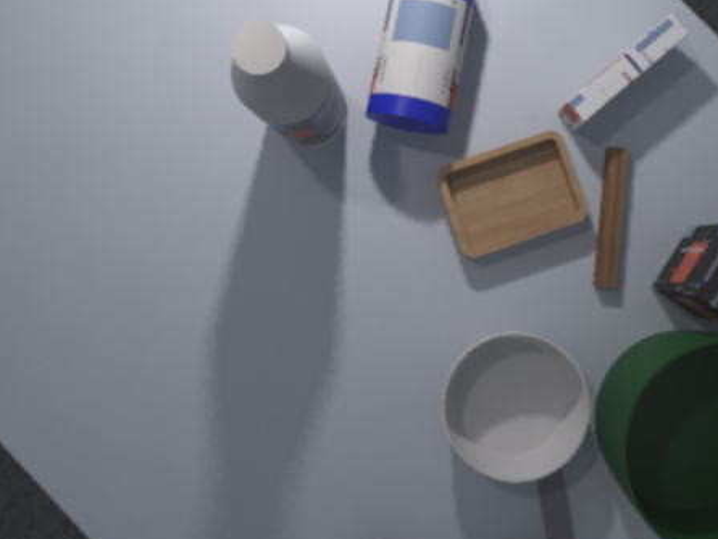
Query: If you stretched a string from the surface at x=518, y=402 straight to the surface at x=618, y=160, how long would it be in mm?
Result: About 201 millimeters.
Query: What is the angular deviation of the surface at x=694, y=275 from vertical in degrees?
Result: About 0 deg.
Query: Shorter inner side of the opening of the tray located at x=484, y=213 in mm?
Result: About 62 millimeters.
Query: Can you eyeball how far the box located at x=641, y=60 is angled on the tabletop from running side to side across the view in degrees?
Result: About 40 deg.
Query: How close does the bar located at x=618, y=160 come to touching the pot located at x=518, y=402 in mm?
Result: About 58 millimeters.
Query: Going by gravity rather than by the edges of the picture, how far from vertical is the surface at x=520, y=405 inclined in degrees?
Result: About 90 deg.
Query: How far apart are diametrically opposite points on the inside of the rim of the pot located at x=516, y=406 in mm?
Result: About 102 millimeters.
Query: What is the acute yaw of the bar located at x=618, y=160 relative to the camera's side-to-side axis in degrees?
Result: About 84 deg.
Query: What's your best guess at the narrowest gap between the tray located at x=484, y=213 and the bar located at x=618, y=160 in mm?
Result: About 14 millimeters.
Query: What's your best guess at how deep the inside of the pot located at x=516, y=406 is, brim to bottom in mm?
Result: About 41 millimeters.
